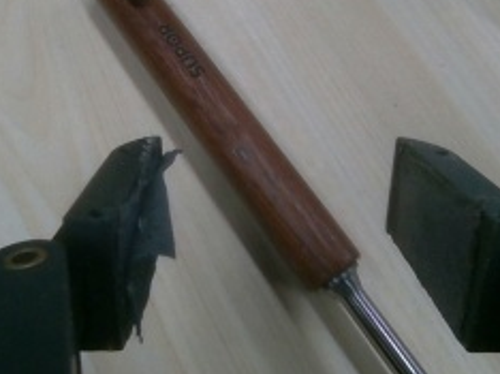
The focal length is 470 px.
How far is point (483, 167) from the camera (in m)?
0.153
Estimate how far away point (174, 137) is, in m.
0.148
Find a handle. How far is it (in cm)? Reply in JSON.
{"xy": [221, 125], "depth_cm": 13.2}
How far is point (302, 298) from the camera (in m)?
0.134
